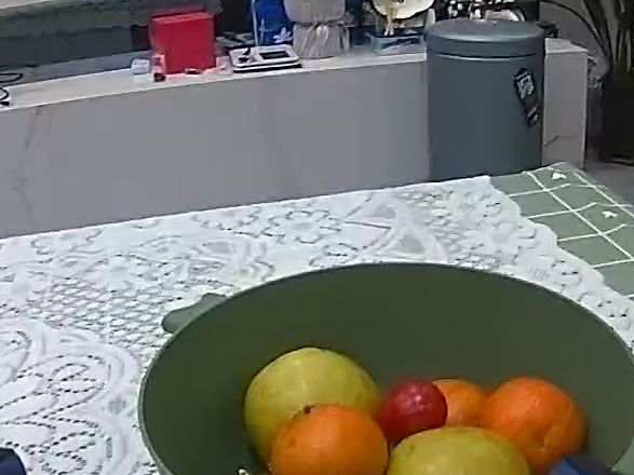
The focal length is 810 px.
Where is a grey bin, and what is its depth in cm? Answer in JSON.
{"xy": [485, 66], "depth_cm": 153.1}
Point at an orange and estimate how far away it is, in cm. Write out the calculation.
Location: (329, 451)
Edges: (270, 473), (383, 435)
Apparent size = sqrt((383 - 270)^2 + (473 - 435)^2) = 119 px
Actual size ≈ 4.6 cm
Distance from the camera = focal length * actual size / apparent size = 810 * 4.6 / 119 = 31.3 cm
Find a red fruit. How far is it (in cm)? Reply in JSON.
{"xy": [413, 407], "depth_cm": 34.1}
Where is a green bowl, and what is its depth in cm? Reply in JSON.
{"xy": [407, 320], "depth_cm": 40.2}
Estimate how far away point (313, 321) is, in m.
0.398
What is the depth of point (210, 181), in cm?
176.7
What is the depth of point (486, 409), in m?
0.341
